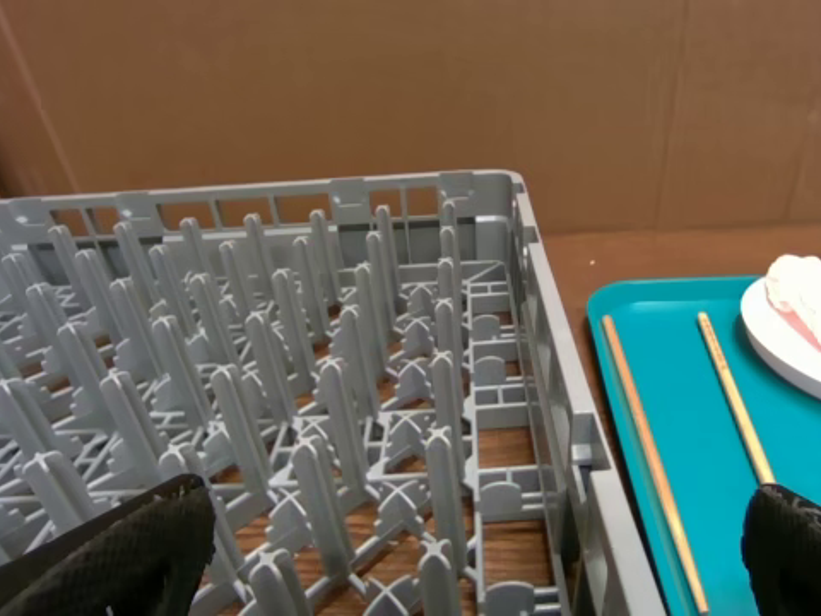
**Measure the gap from the fingertips to the plate at pixel (815, 373). Reply in plain English.**
The plate at pixel (815, 373) sits 13.0 inches from the gripper's fingertips.

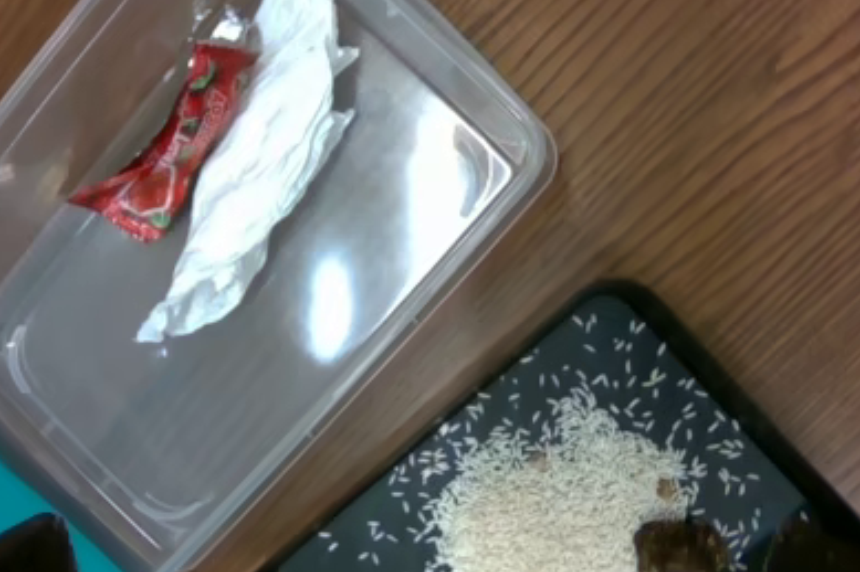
**Measure the gap from the fingertips to the red wrapper at pixel (140, 197). Reply in plain English.**
The red wrapper at pixel (140, 197) sits 12.8 inches from the gripper's fingertips.

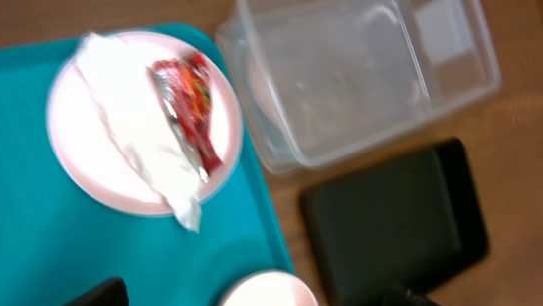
**Measure the gap from the fingertips to the red wrapper at pixel (182, 75). Reply in plain English.**
The red wrapper at pixel (182, 75) sits 11.7 inches from the gripper's fingertips.

